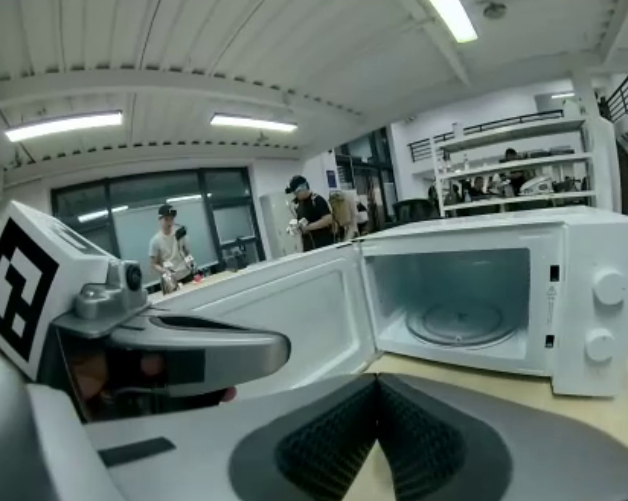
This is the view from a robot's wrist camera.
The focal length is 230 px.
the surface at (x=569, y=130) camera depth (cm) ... 156.6
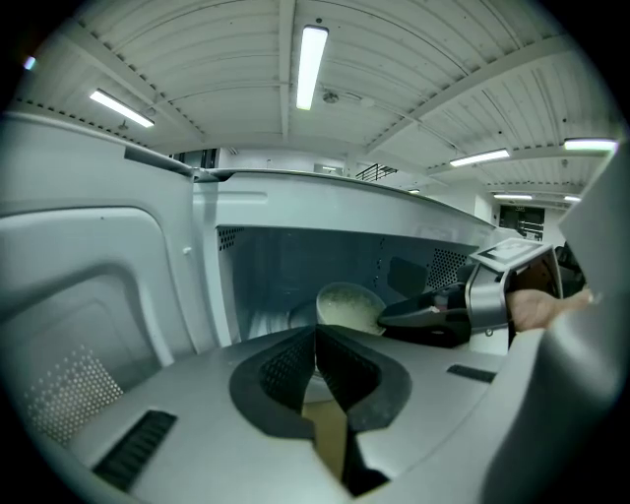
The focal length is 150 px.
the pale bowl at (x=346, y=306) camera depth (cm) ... 18.9
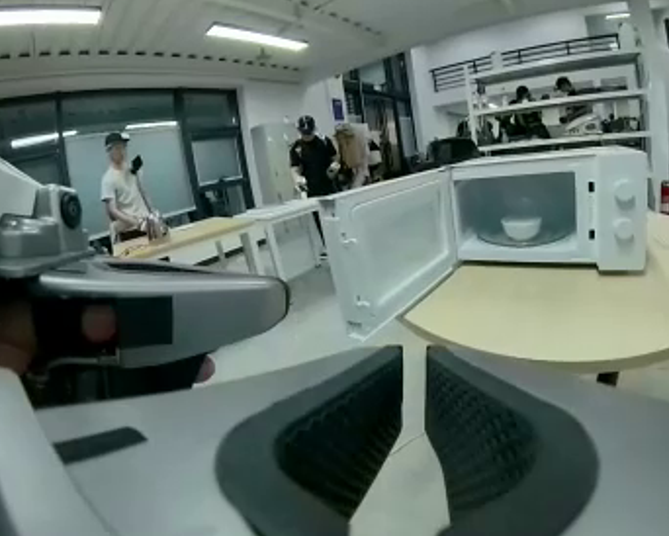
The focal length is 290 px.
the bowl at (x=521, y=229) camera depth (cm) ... 61.0
